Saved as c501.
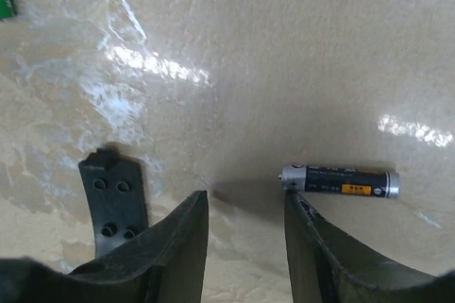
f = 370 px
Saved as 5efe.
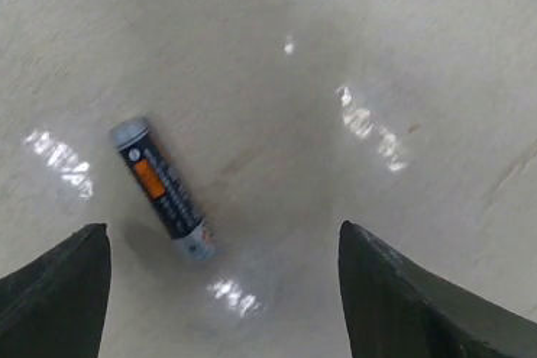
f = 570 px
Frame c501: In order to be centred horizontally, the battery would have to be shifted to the left.
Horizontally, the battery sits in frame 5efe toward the left.
